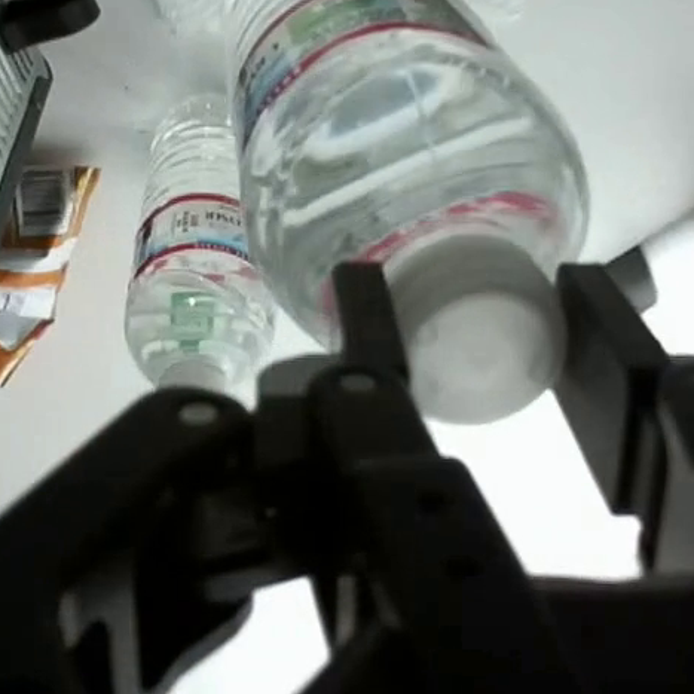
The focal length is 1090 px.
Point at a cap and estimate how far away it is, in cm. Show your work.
Location: (473, 293)
Edges: (462, 237), (500, 416)
Apparent size = sqrt((500 - 462)^2 + (416 - 237)^2) = 183 px
True size: about 2.7 cm
Depth = focal length * true size / apparent size = 1090 * 2.7 / 183 = 16.1 cm
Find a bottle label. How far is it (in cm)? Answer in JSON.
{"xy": [195, 226], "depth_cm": 46.7}
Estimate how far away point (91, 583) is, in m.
0.094
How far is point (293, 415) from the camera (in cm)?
12.9
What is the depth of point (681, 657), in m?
0.088
